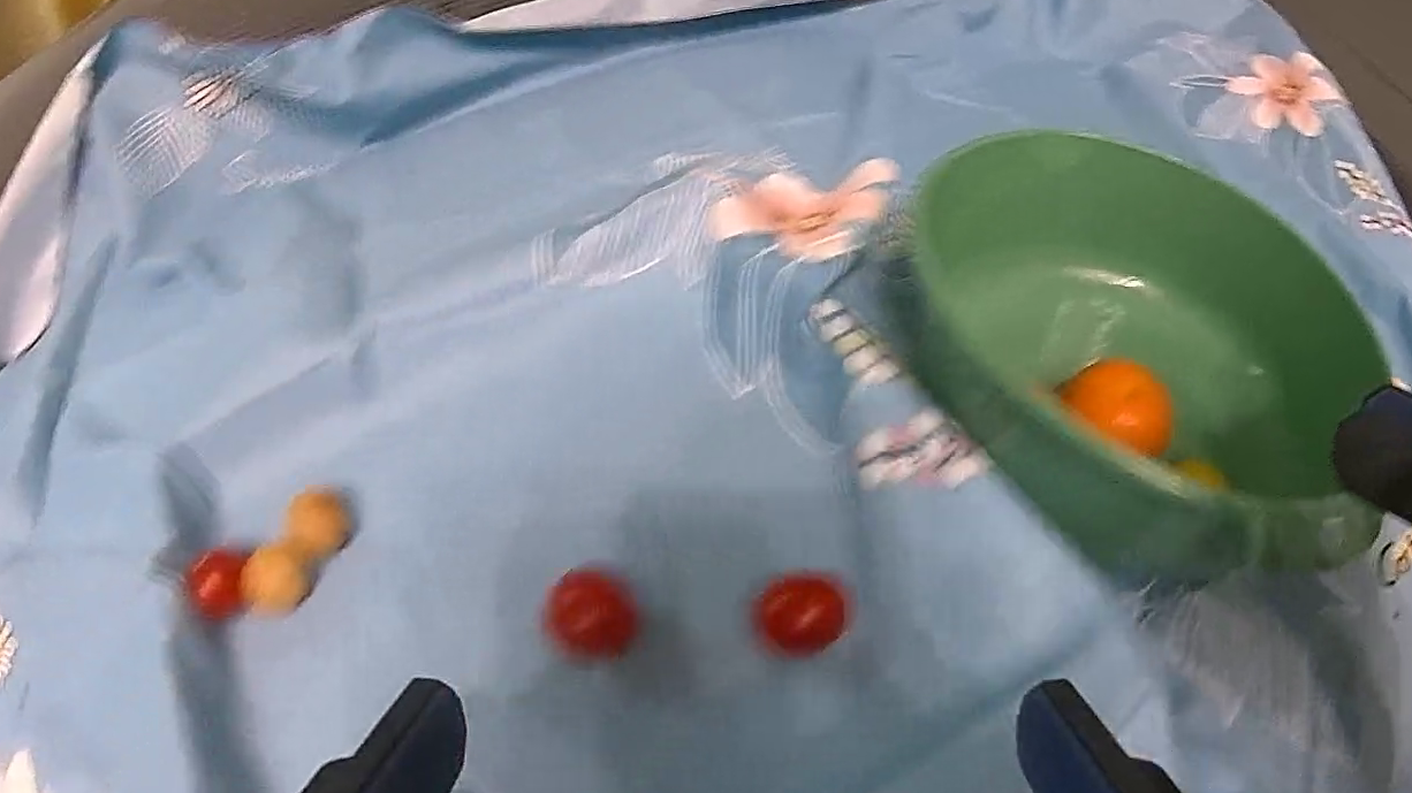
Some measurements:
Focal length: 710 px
Query: Going by the image alone, is the red tomato at (802, 614) on the right or the left of the green bowl at (1057, 250)?
Result: left
Query: Within the camera frame, is the red tomato at (802, 614) situated up or down from the green bowl at (1057, 250)?
Result: down
Query: Is the red tomato at (802, 614) too wide to grasp if the fingers open to 7 centimeters?
Result: nope
